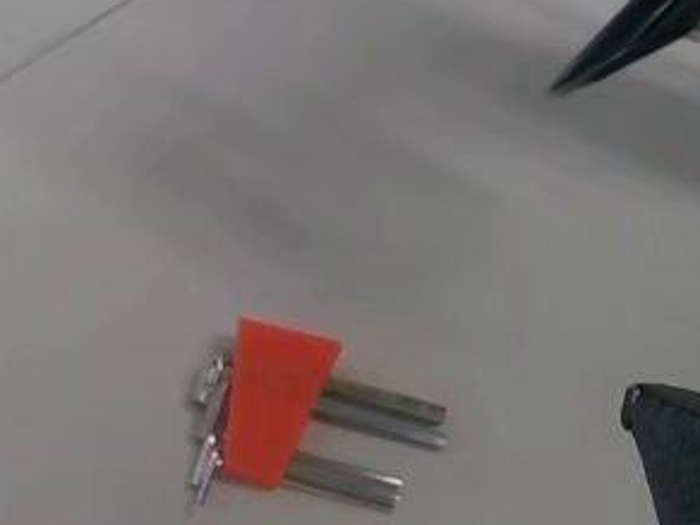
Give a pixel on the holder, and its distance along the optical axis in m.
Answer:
(281, 403), 0.252 m

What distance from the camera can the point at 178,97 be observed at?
0.363m

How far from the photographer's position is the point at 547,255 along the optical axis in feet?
1.045

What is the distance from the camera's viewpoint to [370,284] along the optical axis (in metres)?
0.301

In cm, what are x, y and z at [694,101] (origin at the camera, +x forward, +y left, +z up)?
(39.0, -13.2, 6.2)

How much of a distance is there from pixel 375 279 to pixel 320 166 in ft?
0.187

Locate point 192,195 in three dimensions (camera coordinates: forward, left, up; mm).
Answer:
(324, 53, 23)

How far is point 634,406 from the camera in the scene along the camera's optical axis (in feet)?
0.343

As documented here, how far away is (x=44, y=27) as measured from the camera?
1.282ft

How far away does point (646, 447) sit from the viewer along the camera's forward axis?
0.103 meters

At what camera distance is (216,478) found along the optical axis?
246mm

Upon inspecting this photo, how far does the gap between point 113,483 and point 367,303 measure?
97 millimetres

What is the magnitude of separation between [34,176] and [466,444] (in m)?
0.174

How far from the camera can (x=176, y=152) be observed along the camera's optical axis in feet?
1.112

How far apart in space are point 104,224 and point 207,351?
65 millimetres
